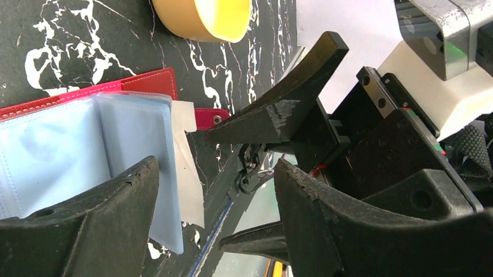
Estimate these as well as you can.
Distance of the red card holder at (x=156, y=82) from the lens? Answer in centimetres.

22.0

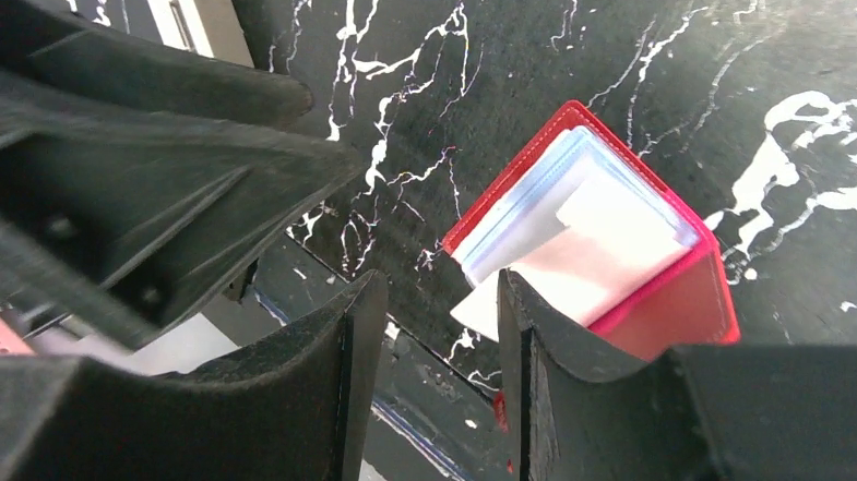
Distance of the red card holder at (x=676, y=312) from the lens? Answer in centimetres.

17.6

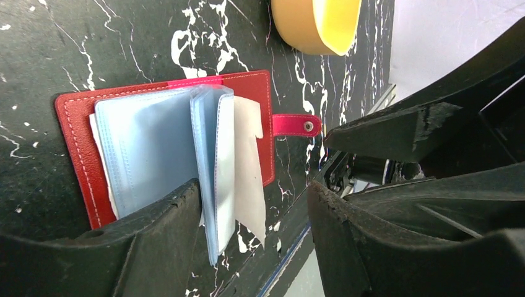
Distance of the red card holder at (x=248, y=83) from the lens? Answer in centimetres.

21.6

